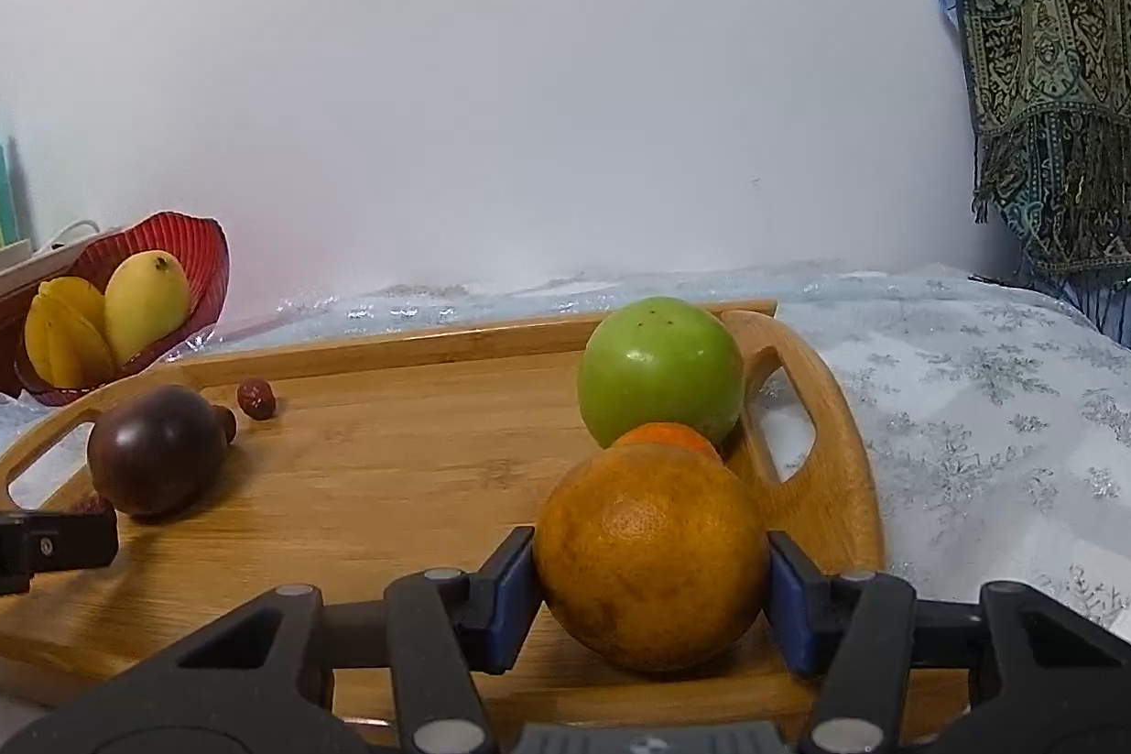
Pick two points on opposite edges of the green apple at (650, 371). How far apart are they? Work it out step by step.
True span: about 5.6 cm
Edges: (577, 373), (743, 369)
Apparent span = sqrt((743 - 577)^2 + (373 - 369)^2) = 166 px
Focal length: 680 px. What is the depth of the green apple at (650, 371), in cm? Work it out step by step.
Distance from the camera = focal length * true span / apparent span = 680 * 5.6 / 166 = 22.9 cm
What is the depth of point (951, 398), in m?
0.29
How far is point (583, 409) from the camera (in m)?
0.24
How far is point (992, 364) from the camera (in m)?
0.33
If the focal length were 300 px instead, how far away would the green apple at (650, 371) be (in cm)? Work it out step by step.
Distance from the camera = focal length * true span / apparent span = 300 * 5.6 / 166 = 10.1 cm
